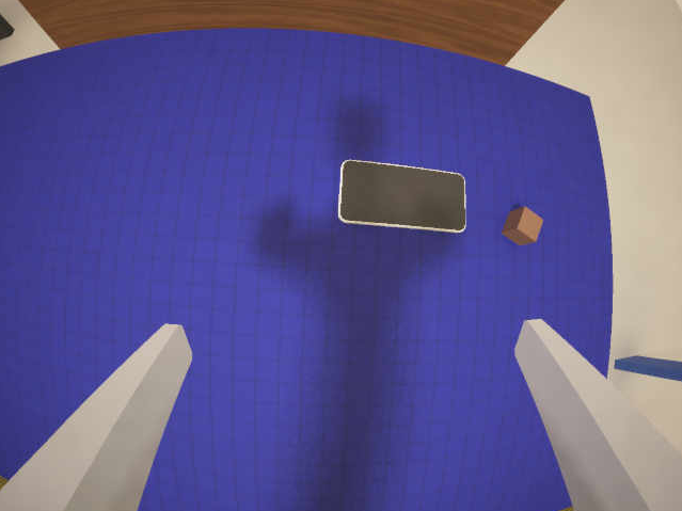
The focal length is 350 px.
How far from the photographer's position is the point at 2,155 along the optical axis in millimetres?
357

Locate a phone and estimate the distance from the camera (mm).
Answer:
(401,196), 407 mm

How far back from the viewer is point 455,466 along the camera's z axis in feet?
1.27

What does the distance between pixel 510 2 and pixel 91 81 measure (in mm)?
824

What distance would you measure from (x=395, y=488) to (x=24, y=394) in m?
0.55

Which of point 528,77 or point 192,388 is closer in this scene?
point 192,388

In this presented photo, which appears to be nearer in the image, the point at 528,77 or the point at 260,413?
the point at 260,413

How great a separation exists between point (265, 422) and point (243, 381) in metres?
0.06

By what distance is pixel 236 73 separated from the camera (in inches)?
16.12

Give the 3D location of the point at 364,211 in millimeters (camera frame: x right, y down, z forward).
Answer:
(27, -51, 400)

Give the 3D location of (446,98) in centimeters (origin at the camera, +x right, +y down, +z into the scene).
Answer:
(14.8, -22.0, 43.8)

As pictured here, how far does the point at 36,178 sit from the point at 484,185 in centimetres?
64.1

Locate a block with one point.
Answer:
(522, 226)

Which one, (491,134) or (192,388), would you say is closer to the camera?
(192,388)

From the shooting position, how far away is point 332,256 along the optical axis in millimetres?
399

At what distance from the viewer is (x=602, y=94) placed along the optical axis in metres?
1.63

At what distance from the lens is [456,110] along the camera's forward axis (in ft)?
1.44

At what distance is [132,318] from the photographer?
1.198 ft

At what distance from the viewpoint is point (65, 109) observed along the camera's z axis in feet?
1.24
